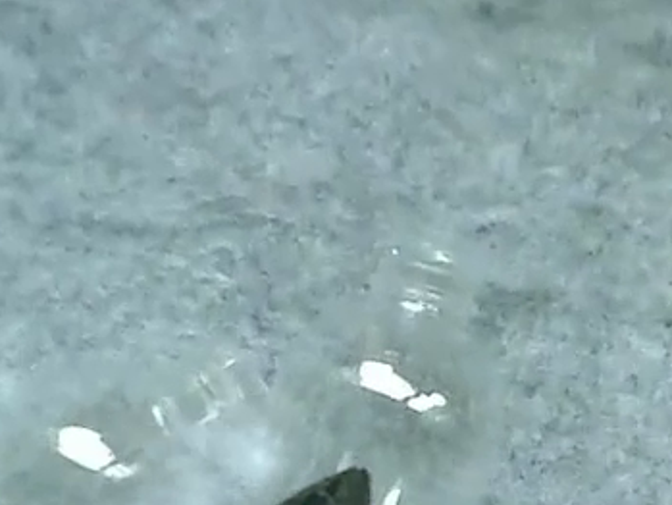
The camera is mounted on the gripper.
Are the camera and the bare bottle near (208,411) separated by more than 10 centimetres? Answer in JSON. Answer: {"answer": true}
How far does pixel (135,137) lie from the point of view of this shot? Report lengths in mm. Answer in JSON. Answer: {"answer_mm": 191}
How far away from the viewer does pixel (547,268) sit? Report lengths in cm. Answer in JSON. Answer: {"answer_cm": 16.9}
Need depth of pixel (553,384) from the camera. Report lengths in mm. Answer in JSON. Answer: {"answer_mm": 168}
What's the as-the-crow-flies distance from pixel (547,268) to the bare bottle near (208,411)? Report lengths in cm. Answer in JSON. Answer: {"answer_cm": 7.7}
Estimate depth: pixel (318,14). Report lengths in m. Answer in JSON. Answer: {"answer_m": 0.183}
